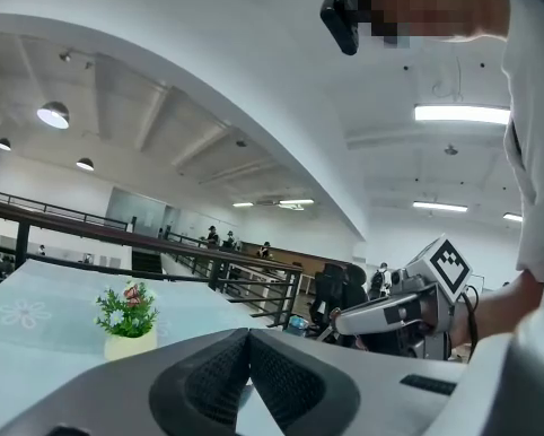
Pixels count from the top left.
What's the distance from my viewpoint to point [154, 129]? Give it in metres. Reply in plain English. Point [154, 129] appears at a camera distance of 3.96 m.
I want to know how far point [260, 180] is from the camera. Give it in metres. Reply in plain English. From the lens, point [260, 180] is about 5.78 m away.
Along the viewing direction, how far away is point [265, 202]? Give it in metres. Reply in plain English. In camera coordinates, point [265, 202] has a depth of 6.16 m.
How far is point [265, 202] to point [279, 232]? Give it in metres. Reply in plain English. Point [265, 202] and point [279, 232] sit about 1.16 m from each other.
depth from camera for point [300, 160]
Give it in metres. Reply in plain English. In camera coordinates, point [300, 160] has a depth of 2.01 m.
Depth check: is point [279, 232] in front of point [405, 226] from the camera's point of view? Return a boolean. False
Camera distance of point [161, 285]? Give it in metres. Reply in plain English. From the viewpoint of this photo, point [161, 285] is 0.76 m away.
